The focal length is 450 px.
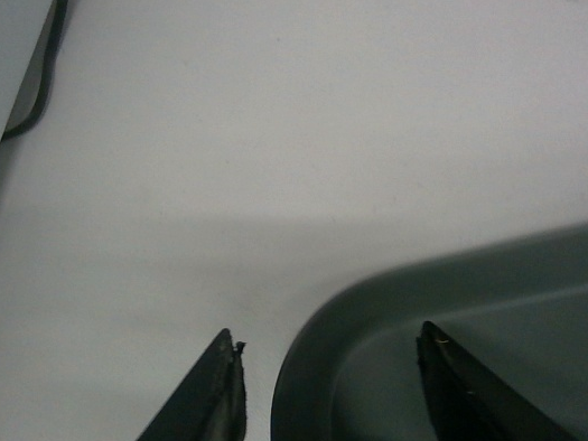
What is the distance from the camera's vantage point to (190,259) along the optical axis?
144mm

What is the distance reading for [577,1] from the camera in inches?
5.70

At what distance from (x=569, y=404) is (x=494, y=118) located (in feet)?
0.260

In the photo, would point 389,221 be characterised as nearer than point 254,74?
Yes

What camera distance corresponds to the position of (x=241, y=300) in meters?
0.132

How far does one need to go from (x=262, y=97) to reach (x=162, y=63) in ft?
0.186

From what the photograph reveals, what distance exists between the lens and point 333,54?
0.166m

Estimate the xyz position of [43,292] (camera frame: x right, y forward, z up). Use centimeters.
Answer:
(-9.0, 15.8, -2.6)

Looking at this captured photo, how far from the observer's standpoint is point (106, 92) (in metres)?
0.196

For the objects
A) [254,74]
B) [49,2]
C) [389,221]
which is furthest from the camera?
[49,2]

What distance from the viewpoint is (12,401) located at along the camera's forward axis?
143mm

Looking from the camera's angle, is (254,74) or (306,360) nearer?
(306,360)

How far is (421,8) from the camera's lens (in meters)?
0.163

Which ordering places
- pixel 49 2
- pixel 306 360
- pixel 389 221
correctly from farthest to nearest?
pixel 49 2
pixel 389 221
pixel 306 360

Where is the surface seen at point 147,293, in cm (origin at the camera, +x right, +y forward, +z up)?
(-4.8, 14.4, -2.4)

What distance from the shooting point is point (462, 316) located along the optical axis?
4.28 inches

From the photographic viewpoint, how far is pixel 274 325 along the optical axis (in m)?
0.120

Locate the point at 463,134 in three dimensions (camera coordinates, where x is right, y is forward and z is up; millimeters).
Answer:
(49, 134, 25)

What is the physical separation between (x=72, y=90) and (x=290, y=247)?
0.456 ft

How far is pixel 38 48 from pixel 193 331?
176mm

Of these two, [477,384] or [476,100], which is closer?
[477,384]

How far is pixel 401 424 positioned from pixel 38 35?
22.1 cm

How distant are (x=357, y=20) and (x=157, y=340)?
13.3 cm
